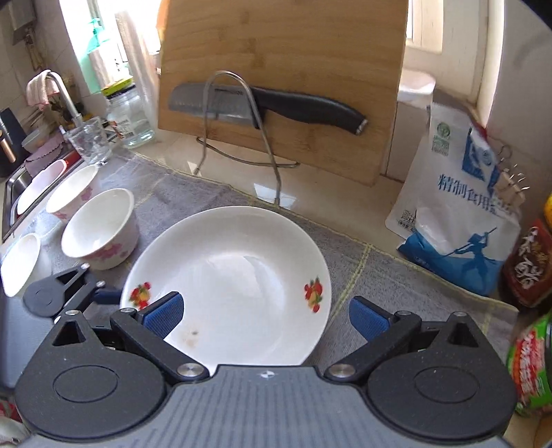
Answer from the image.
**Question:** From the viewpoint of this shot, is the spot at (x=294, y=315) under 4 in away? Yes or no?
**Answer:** no

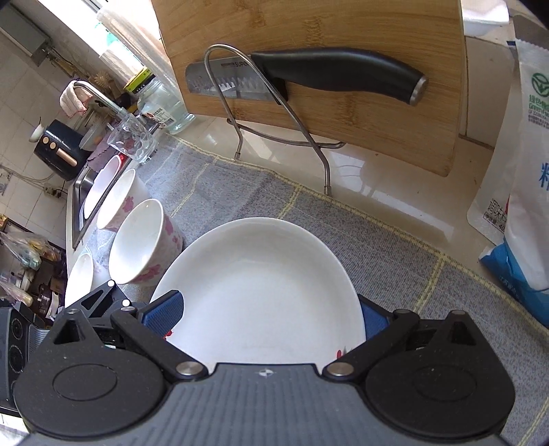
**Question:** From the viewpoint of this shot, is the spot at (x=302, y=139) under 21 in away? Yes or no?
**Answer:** yes

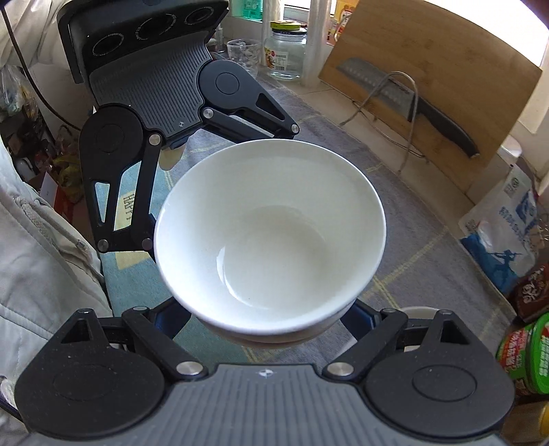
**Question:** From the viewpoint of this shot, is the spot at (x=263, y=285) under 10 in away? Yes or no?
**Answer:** yes

